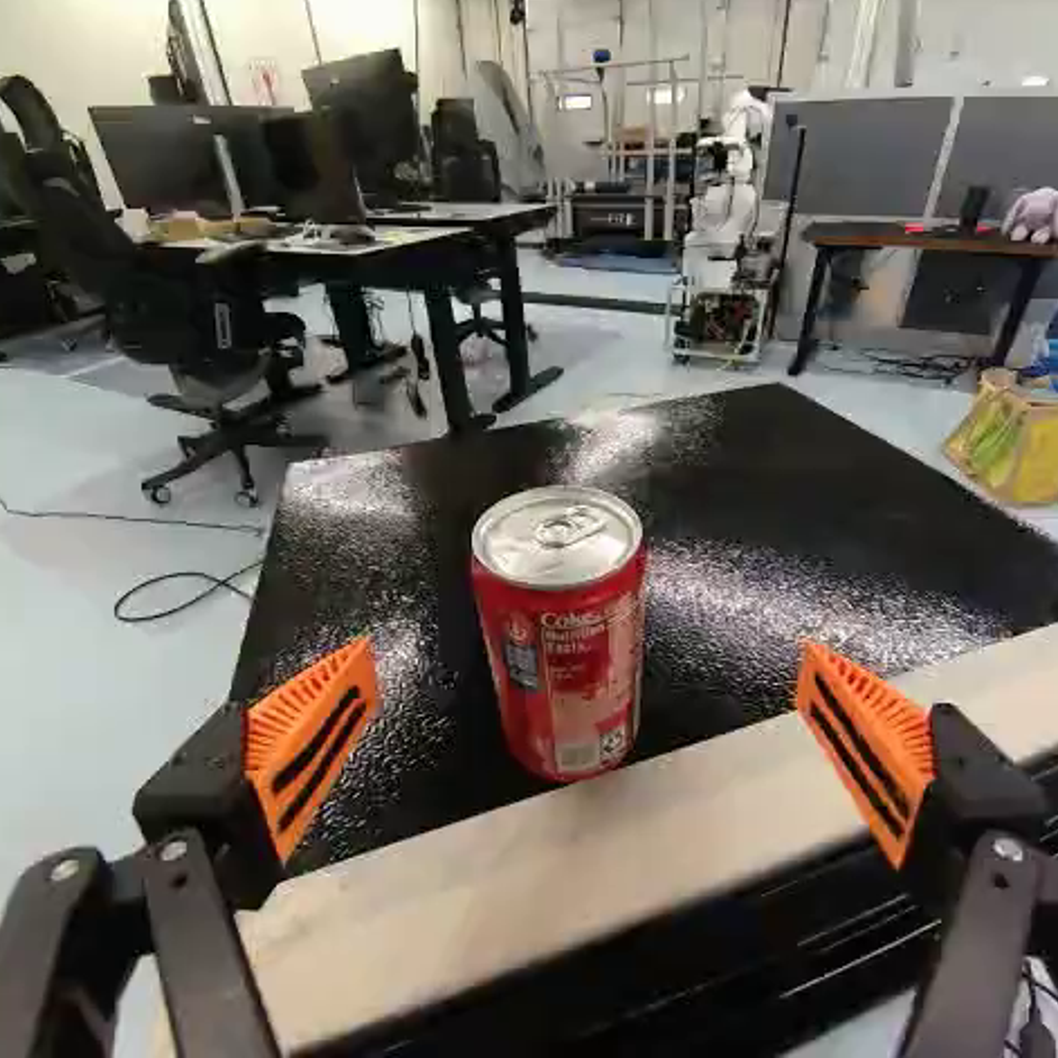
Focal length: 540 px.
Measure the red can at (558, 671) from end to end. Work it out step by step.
Actual size ≈ 11.5 cm
Endpoints: (558, 486), (558, 782)
Size in pixels = 782 − 486 = 296 px
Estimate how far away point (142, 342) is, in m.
1.588
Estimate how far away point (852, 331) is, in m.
3.121
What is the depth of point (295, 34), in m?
4.872
